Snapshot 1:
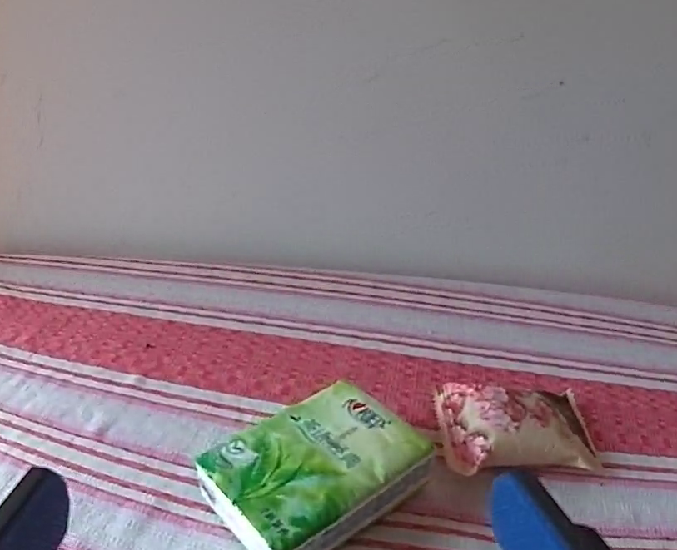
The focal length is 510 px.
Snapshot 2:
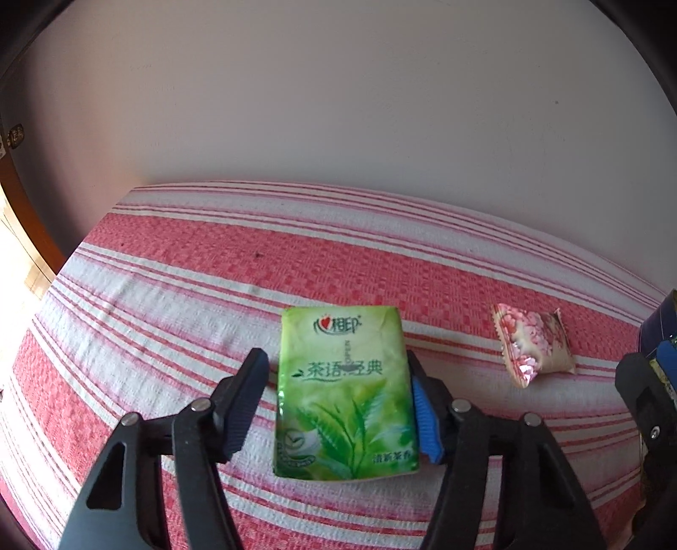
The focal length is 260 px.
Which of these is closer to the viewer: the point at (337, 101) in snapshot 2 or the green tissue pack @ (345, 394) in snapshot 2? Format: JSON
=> {"result": "green tissue pack @ (345, 394) in snapshot 2"}
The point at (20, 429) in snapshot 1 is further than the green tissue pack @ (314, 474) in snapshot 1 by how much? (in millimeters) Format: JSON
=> {"result_mm": 43}
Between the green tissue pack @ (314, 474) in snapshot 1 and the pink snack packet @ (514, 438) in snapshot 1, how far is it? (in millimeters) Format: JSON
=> {"result_mm": 82}
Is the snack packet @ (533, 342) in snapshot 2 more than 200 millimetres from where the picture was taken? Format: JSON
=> {"result": false}
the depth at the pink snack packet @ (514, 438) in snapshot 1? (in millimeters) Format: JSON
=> {"result_mm": 185}
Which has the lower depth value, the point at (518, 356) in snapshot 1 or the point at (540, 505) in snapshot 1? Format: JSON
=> {"result": "point at (540, 505) in snapshot 1"}
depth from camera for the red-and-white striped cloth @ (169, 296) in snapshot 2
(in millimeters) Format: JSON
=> {"result_mm": 143}
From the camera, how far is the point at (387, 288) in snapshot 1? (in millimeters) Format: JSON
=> {"result_mm": 325}
